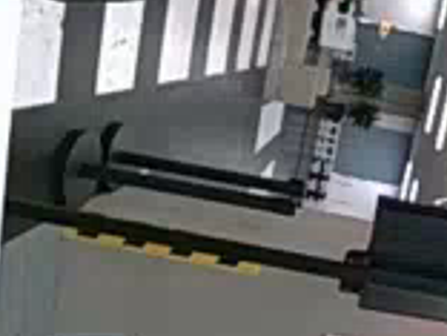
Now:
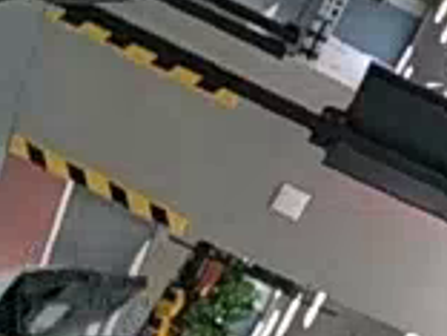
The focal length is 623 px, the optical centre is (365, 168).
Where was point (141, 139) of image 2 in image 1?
[176, 329]
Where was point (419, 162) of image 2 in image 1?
out of view
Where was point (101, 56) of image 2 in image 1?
[121, 261]
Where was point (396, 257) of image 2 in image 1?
out of view
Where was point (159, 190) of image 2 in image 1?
out of view
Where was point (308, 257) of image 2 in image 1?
out of view
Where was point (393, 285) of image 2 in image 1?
out of view
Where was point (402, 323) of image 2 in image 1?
out of view
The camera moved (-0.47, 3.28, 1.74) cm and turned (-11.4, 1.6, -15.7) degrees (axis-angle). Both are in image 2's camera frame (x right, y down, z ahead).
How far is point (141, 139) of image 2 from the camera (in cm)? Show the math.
In image 1: (176, 329)
Lens distortion: small
Corrected for the turn = (176, 329) rotated by (11.4, -1.6, 15.7) degrees = (142, 146)
Parallax in y = 146 − 139 = 7 px, too small to triangulate
Estimated depth ≈ 247.6 cm
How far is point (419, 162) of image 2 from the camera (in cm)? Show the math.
In image 1: out of view, so can't triangulate
Estimated depth ≈ 171.7 cm
